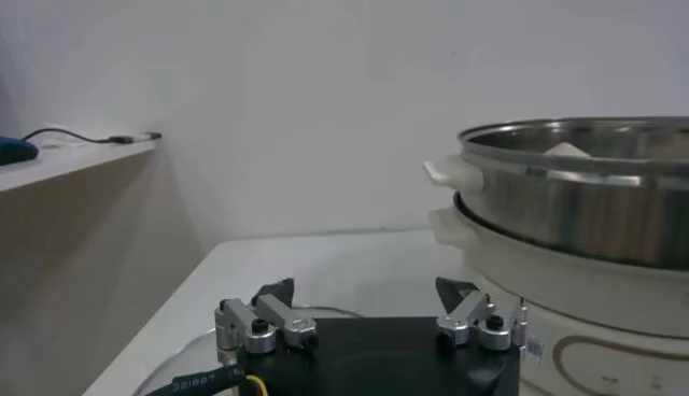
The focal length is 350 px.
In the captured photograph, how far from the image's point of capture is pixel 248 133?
0.651 metres

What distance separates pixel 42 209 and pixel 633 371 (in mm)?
940

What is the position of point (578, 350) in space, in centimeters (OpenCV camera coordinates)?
(17.8, 11.4, 26.9)

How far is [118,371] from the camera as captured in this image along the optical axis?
14.79 inches

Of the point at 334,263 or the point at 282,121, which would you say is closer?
the point at 334,263

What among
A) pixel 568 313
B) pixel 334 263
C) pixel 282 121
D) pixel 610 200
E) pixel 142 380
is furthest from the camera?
pixel 282 121

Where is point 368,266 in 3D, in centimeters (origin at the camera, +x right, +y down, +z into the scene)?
(3.3, 10.3, 56.4)

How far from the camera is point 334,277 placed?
0.537 metres

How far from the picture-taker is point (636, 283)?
23.8cm

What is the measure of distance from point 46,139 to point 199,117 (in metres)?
0.279

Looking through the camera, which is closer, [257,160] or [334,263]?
[334,263]

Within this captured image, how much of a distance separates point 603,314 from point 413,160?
0.434m

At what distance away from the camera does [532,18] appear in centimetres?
57.9

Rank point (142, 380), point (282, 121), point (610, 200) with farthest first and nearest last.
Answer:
point (282, 121)
point (142, 380)
point (610, 200)

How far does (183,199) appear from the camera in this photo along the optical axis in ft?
2.263

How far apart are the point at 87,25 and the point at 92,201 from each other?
32.3 cm

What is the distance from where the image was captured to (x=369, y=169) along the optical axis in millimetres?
663

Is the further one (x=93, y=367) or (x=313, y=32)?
(x=93, y=367)

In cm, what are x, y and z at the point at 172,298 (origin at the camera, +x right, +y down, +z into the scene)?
(-25.4, 14.1, 51.0)

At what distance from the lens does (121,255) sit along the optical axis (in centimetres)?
72.7

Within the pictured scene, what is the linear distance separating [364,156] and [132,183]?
452mm

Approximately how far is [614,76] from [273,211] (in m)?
0.652

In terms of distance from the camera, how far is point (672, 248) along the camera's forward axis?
22.2cm
